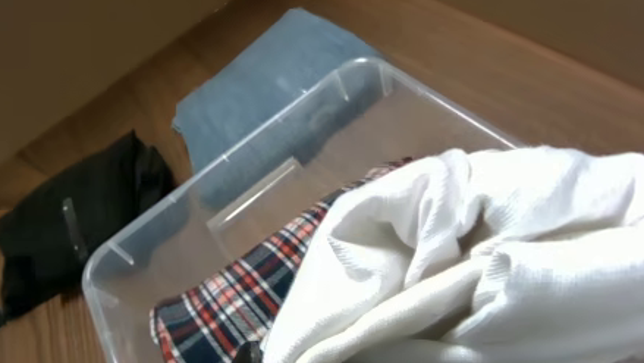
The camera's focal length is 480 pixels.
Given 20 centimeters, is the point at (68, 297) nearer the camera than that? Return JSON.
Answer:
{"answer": false}
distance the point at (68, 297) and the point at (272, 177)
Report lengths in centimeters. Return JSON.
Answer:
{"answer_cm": 30}
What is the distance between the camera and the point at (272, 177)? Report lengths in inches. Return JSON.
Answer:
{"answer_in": 15}
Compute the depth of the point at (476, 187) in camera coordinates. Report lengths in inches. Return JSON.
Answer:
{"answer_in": 4}
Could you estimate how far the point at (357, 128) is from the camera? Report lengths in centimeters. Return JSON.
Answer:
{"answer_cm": 39}
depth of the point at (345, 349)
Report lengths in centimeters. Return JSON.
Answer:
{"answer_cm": 8}
